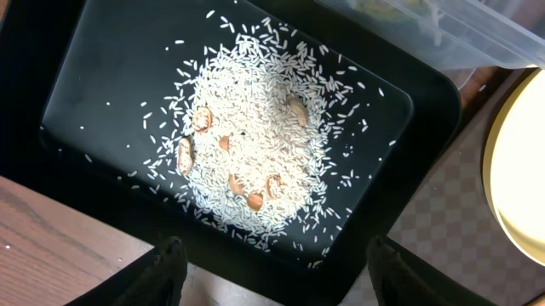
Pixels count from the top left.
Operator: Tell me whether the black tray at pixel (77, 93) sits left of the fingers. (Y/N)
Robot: Y
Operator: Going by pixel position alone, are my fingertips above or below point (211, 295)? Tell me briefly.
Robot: The fingertips appear above point (211, 295) in the photo.
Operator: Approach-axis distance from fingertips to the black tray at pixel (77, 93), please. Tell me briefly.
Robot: 0.133m from the fingertips.
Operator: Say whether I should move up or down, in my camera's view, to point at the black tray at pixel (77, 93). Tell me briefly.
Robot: Up, in the image.
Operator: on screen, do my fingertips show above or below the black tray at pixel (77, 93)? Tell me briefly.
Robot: In the frame, the fingertips are below the black tray at pixel (77, 93).
